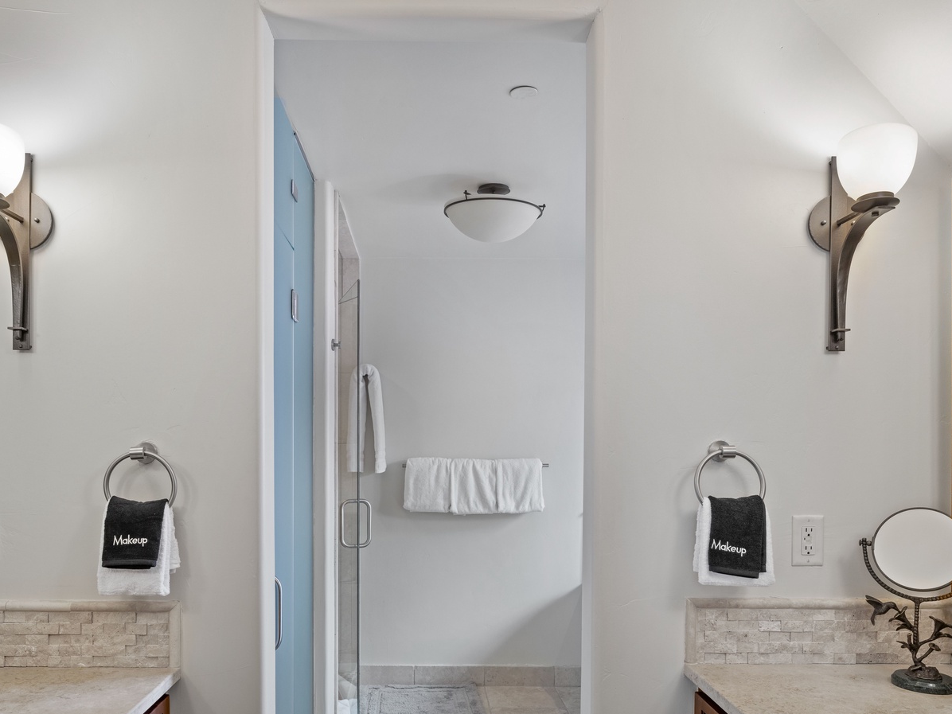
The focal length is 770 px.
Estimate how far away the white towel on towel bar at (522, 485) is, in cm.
414.8
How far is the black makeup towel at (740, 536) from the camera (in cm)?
161.8
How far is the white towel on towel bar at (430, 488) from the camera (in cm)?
414.1
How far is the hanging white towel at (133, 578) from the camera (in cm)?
157.9
